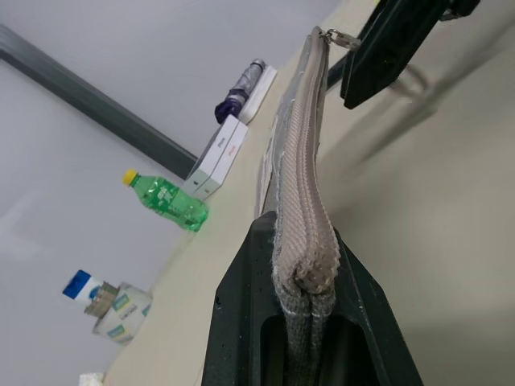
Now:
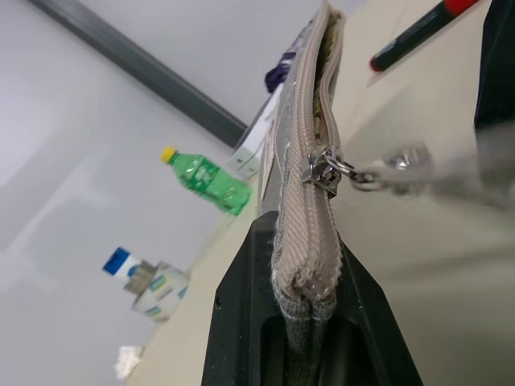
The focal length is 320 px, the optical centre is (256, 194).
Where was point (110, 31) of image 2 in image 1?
[58, 68]
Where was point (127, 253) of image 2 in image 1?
[89, 275]
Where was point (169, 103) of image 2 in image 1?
[118, 136]
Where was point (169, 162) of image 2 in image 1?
[131, 183]
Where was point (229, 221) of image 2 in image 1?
[189, 238]
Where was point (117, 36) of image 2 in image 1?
[65, 73]
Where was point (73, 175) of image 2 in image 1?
[16, 209]
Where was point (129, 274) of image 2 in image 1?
[91, 296]
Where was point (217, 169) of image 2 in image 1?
[177, 189]
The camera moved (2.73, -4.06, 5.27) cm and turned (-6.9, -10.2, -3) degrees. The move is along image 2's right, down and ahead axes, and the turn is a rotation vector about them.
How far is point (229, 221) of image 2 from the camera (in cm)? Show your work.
Match in image 1: (189, 238)
Lens distortion: small
With the camera's turn undone = (189, 238) rotated by (6.9, 10.2, 3) degrees = (246, 197)
Disparity in y = 197 - 221 = -24 px
Pixels from centre = 197 - 194 = 3 px
Depth = (focal length * move down - pixels from centre * move ahead) / disparity = (320 * (-4.06) - 3 * 5.27) / (-24) = (-1299.2 - 15.81) / (-24) = -1315.01 / (-24) = 54.8 cm
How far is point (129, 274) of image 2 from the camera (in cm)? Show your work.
Match in image 1: (91, 296)
Lens distortion: small
With the camera's turn undone = (91, 296) rotated by (6.9, 10.2, 3) degrees = (158, 243)
Disparity in y = 243 - 274 = -31 px
Pixels from centre = 243 - 194 = 49 px
Depth = (focal length * move down - pixels from centre * move ahead) / disparity = (320 * (-4.06) - 49 * 5.27) / (-31) = (-1299.2 - 258.23) / (-31) = -1557.43 / (-31) = 50.2 cm
